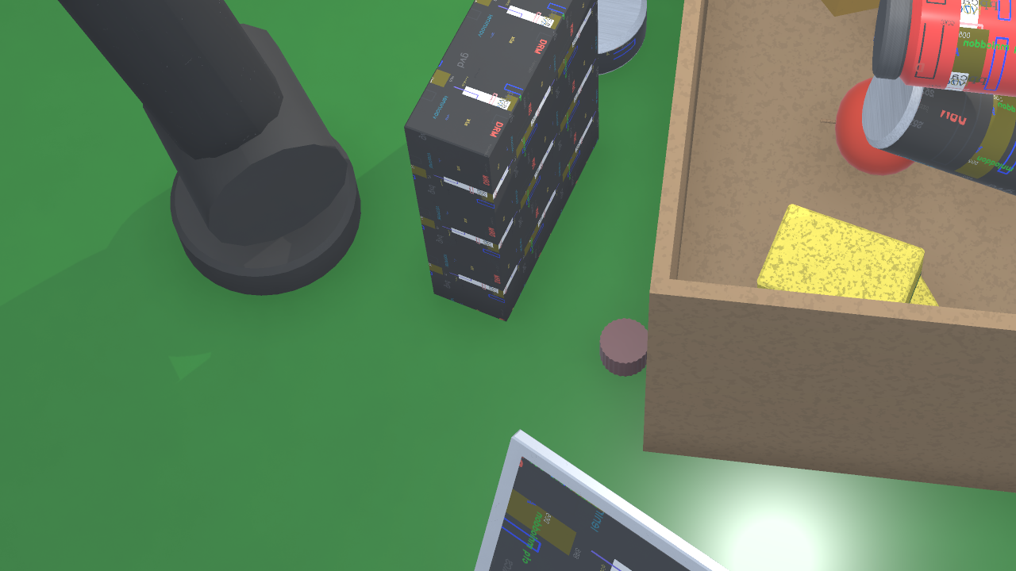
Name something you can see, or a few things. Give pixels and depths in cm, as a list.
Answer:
- box [503, 143]: 107.7 cm
- cap [624, 346]: 120.9 cm

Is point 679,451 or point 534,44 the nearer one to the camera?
point 534,44

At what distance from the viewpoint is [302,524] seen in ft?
3.89

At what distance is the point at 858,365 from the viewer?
1.04m

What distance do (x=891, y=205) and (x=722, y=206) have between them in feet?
0.37

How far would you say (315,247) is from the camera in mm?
1237

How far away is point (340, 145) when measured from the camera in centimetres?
131.3

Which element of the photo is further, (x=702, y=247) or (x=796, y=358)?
(x=702, y=247)

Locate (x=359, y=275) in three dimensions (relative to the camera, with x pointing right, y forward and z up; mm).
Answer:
(-99, 1265, 7)

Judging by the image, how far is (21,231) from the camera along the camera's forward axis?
50.91 inches

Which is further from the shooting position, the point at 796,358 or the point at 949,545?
the point at 949,545

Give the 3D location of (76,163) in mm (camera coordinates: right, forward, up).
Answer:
(-302, 1317, 85)

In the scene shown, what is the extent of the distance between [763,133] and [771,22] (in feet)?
0.31

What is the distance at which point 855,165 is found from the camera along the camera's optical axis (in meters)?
1.25

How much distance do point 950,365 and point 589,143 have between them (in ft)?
1.14

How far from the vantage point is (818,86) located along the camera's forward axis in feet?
4.31

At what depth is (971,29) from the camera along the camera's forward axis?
1100 millimetres

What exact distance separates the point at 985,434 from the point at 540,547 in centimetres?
27.7
